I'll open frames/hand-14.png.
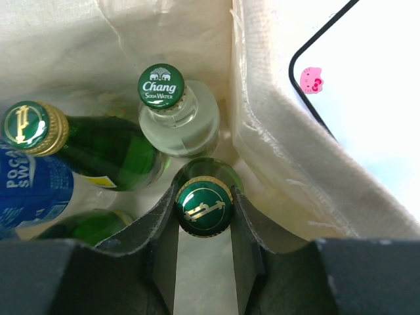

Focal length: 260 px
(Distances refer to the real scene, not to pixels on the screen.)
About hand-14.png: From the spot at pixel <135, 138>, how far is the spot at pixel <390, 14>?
about 23.7 centimeters

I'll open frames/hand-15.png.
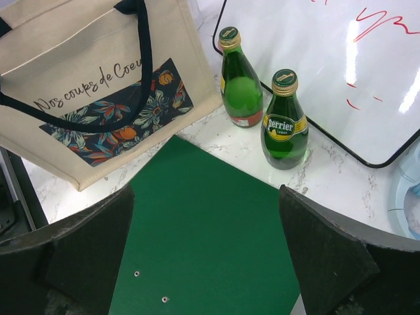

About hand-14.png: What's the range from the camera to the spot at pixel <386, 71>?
about 22.5 centimeters

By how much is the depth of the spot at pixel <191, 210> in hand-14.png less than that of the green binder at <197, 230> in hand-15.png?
27.4 centimeters

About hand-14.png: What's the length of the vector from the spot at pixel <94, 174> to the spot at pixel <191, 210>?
about 11.3 centimeters

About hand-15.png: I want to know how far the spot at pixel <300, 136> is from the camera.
about 34.0 centimeters

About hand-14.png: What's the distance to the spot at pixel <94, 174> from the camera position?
about 18.8 centimeters

